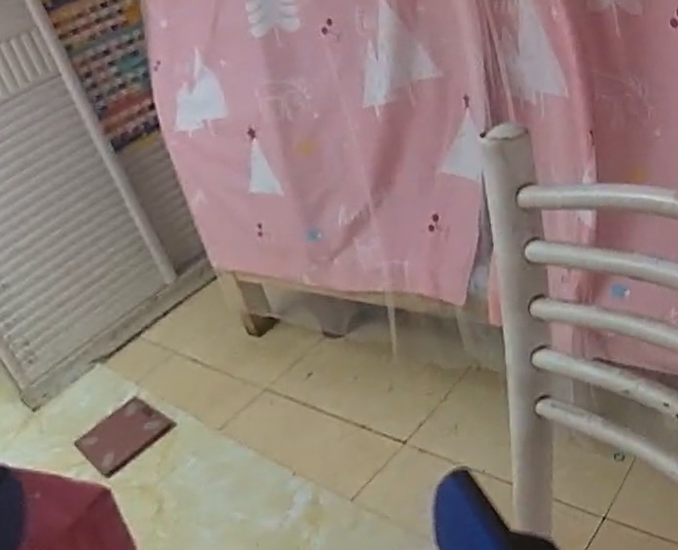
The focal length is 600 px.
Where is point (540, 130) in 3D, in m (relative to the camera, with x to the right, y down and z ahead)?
(0.369, -0.261, 1.025)

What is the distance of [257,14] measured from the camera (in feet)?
4.260

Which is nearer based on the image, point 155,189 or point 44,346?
point 44,346

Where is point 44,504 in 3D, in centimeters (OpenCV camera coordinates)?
(-24.4, 19.3, 43.4)

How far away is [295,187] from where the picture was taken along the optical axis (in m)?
1.436

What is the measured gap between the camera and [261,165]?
1.478m

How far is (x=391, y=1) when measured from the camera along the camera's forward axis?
1120mm

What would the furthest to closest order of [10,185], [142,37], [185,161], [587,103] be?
[142,37], [10,185], [185,161], [587,103]

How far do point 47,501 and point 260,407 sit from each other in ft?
3.805

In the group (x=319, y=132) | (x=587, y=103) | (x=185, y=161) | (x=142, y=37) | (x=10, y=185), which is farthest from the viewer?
(x=142, y=37)

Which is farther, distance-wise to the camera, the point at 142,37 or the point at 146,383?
the point at 142,37

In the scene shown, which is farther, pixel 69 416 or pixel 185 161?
pixel 69 416

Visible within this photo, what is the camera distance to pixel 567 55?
2.974ft

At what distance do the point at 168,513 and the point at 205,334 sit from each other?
0.828m

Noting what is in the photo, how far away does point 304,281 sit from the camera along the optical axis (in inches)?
61.37

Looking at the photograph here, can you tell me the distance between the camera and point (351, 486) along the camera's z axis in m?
1.244

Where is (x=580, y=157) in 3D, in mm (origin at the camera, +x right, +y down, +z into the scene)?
(413, -202, 950)

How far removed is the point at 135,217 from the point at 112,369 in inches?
22.95

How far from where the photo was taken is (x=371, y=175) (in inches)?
51.88

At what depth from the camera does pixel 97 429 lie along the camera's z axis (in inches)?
67.30

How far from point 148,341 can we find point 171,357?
8.23 inches

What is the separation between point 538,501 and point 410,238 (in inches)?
36.18

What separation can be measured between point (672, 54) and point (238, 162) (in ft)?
3.536
